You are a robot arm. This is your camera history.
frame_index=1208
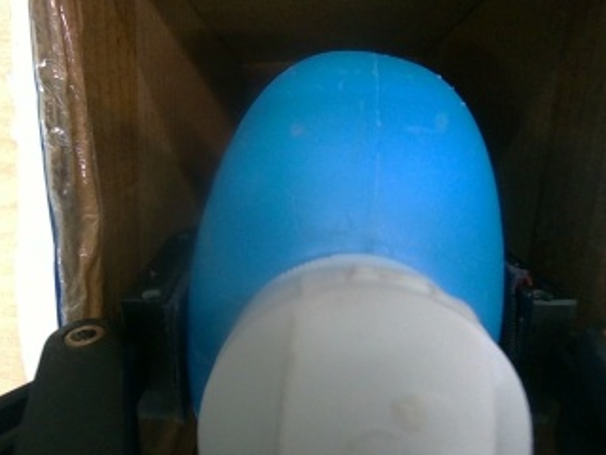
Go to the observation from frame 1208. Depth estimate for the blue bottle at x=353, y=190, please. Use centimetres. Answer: 6.8 centimeters
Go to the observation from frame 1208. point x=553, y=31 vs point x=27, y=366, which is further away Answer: Point x=27, y=366
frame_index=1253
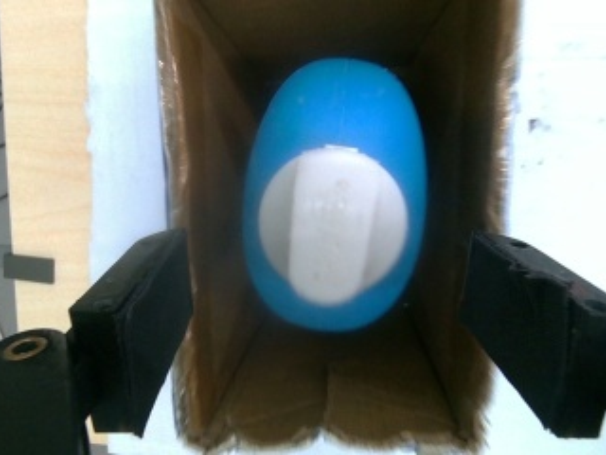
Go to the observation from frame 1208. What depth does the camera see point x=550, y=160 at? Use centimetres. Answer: 9.6 centimeters
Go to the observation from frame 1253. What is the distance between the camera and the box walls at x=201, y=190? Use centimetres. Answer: 13.8 centimeters
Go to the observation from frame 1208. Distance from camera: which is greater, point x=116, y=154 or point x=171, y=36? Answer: Point x=171, y=36
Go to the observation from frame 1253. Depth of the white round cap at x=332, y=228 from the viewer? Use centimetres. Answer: 9.7 centimeters
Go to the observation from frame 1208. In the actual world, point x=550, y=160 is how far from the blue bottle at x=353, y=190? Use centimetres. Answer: 5.7 centimeters
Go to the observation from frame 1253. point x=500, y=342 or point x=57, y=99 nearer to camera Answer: Point x=500, y=342
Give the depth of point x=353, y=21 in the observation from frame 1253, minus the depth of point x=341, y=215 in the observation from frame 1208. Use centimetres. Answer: 10.2 centimeters
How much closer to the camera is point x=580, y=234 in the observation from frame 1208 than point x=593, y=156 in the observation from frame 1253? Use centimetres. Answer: 19.2 centimeters
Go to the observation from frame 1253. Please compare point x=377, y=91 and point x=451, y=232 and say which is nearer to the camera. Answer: Point x=377, y=91
